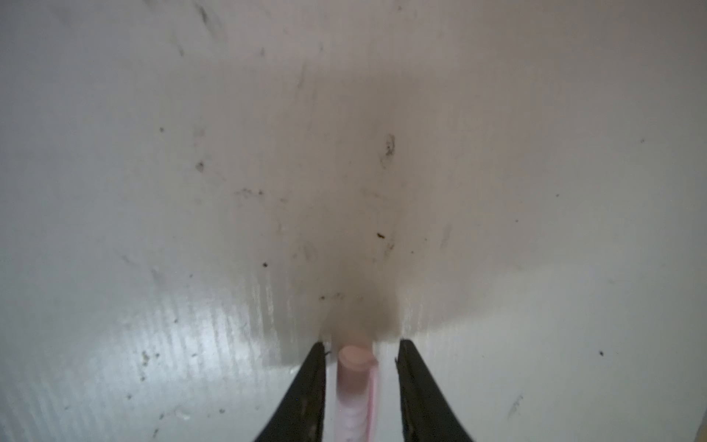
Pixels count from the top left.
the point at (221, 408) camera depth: 9.3 centimeters
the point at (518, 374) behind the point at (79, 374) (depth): 4.8 centimeters
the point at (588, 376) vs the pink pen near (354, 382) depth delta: 4.7 centimeters
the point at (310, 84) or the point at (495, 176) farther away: The point at (495, 176)
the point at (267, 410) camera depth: 9.8 centimeters
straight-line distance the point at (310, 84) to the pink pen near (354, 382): 9.9 centimeters
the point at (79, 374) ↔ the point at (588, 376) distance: 22.9 centimeters
